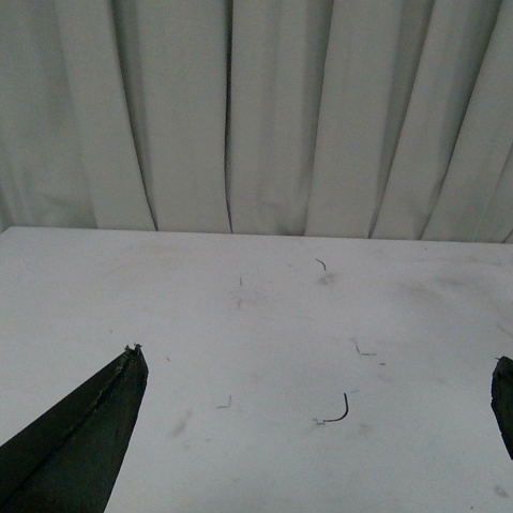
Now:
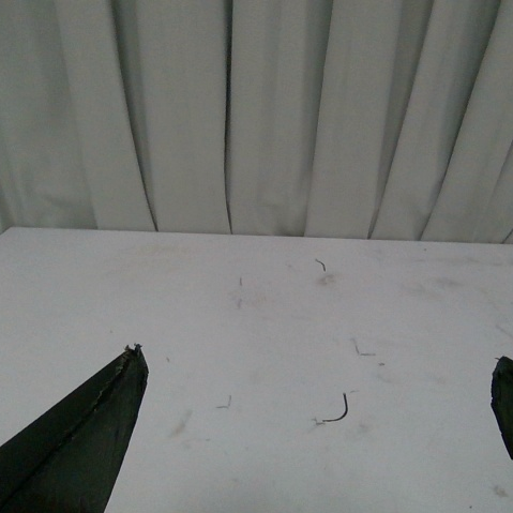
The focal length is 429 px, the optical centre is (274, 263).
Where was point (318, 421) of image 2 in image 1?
[319, 421]
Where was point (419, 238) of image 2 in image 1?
[420, 237]
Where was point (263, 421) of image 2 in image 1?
[264, 421]
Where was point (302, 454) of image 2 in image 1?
[303, 455]
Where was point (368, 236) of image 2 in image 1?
[369, 235]
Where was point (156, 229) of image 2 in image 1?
[156, 229]
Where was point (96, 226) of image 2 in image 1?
[96, 225]
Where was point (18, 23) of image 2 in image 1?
[18, 21]
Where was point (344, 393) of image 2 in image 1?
[345, 393]
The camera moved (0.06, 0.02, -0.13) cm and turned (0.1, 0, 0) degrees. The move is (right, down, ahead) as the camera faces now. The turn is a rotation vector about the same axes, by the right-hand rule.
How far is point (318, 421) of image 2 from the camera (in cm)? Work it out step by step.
In image 1: (319, 421)
Lens distortion: small
With the camera's turn undone = (319, 421) rotated by (-0.1, 0, 0) degrees = (319, 422)
Parallax in x = 319 - 318 = 1 px, too small to triangulate
Depth by eye ≈ 39.6 cm
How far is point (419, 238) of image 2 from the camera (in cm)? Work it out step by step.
In image 1: (420, 237)
Lens distortion: small
With the camera's turn undone = (420, 237) rotated by (-0.1, 0, 0) degrees = (420, 238)
Parallax in x = 420 - 419 = 1 px, too small to triangulate
Depth by eye ≈ 70.7 cm
